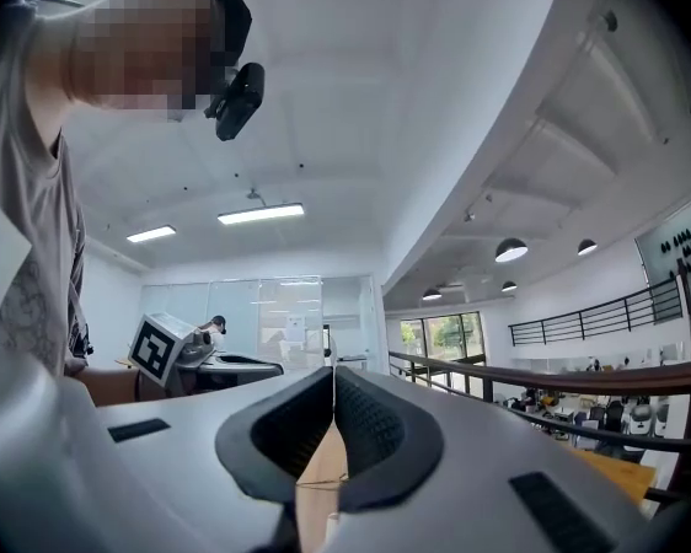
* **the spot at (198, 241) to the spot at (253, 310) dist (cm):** 217
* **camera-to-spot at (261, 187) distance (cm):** 266
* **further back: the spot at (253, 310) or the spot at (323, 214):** spot at (323, 214)
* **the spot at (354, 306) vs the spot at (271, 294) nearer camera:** spot at (271, 294)
